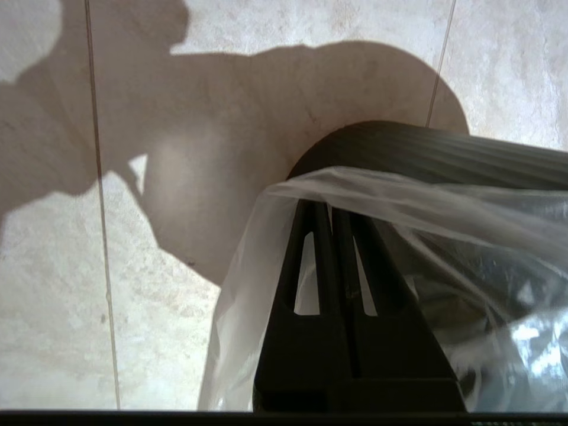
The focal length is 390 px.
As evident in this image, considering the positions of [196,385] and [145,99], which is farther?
[196,385]

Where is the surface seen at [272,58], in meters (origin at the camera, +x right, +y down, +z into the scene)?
(-0.012, -0.136, 0.339)

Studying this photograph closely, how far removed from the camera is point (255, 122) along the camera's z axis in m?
0.36

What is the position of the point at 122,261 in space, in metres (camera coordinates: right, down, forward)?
(-0.156, 0.046, 0.366)

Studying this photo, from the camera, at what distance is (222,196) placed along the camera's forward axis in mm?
371

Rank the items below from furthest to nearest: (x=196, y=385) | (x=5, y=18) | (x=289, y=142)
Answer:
(x=196, y=385), (x=289, y=142), (x=5, y=18)

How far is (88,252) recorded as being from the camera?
355 mm

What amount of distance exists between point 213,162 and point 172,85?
0.245 feet

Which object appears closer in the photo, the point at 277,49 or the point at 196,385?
the point at 277,49

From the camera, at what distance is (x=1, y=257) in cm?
33.6

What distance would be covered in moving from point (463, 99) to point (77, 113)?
0.37 m

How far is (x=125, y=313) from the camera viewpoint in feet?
1.26

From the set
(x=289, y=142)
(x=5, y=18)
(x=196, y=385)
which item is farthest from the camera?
(x=196, y=385)

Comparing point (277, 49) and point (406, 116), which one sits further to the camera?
point (406, 116)

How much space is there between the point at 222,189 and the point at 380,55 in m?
0.20

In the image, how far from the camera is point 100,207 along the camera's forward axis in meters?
0.34

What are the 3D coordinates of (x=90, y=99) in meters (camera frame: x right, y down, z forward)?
(-0.159, -0.093, 0.314)

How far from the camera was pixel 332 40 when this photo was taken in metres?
0.35

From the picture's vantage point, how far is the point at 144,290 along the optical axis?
38.1 centimetres

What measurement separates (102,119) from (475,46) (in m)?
0.36

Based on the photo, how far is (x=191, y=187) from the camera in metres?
0.36

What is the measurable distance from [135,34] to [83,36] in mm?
38

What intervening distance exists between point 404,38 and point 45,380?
19.19 inches
